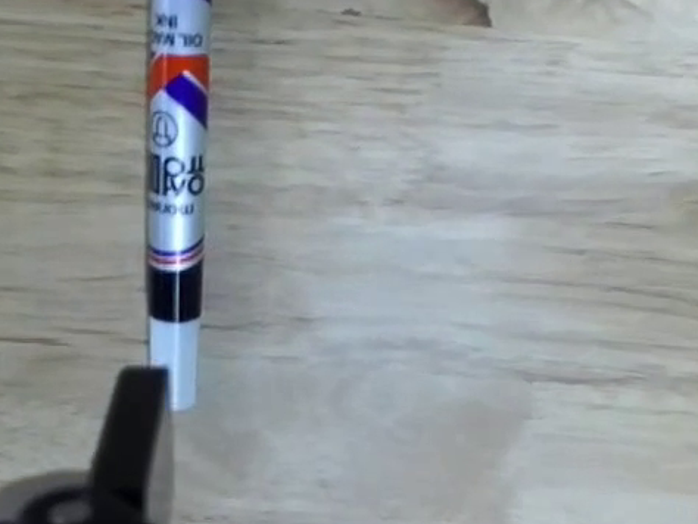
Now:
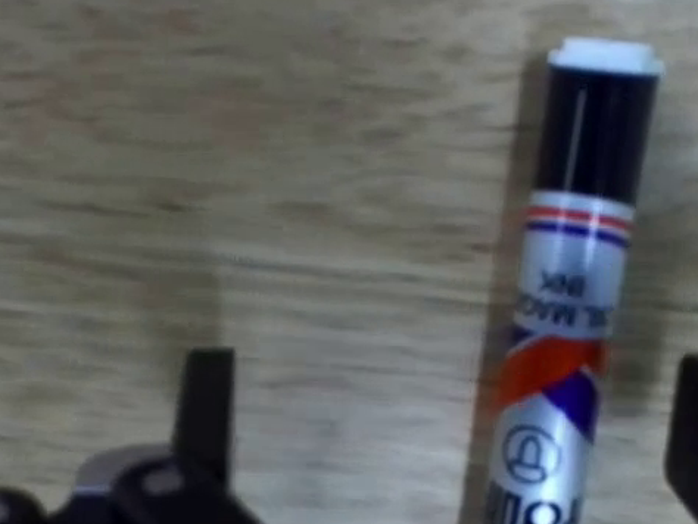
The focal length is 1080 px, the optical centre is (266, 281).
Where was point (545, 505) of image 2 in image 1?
[173, 159]
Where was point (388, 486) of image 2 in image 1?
[97, 162]
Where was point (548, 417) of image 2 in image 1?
[169, 105]
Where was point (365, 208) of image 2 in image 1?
out of view
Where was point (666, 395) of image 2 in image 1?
[265, 98]
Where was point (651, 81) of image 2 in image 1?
out of view
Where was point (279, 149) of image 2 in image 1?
out of view
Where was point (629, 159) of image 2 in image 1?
out of view
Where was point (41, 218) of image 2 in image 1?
out of view
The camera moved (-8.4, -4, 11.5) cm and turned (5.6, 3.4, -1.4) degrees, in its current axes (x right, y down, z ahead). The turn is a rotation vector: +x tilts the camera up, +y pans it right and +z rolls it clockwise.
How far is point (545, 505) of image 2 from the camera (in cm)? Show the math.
Match in image 1: (173, 159)
Lens distortion: small
With the camera's turn undone = (173, 159) rotated by (-5.6, -3.4, 1.4) degrees = (111, 262)
Shift in x = 111 − 545 = -434 px
Pixels from centre = 111 − 266 = -155 px
Depth = (focal length × move right − pixels from centre × move ahead) ÷ shift = (1080 × (-8.4) − (-155) × 11.5) ÷ (-434) = (-9072 − (-1782.5)) ÷ (-434) = -7289.5 ÷ (-434) = 16.8 cm
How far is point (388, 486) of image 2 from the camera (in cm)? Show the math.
Match in image 1: (97, 162)
Lens distortion: small
With the camera's turn undone = (97, 162) rotated by (-5.6, -3.4, 1.4) degrees = (34, 262)
Shift in x = 34 − 388 = -354 px
Pixels from centre = 34 − 266 = -232 px
Depth = (focal length × move right − pixels from centre × move ahead) ÷ shift = (1080 × (-8.4) − (-232) × 11.5) ÷ (-354) = (-9072 − (-2668)) ÷ (-354) = -6404 ÷ (-354) = 18.1 cm
